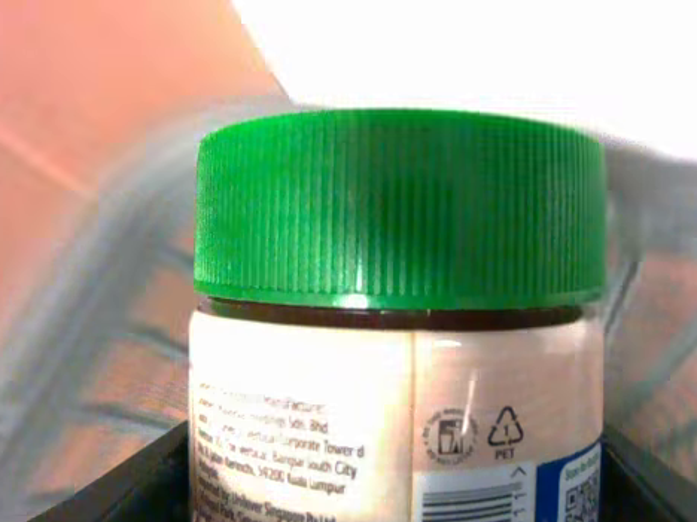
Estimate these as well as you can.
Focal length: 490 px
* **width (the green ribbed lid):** 2.5 cm
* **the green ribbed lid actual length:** 6.3 cm
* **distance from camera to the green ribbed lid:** 6.2 cm
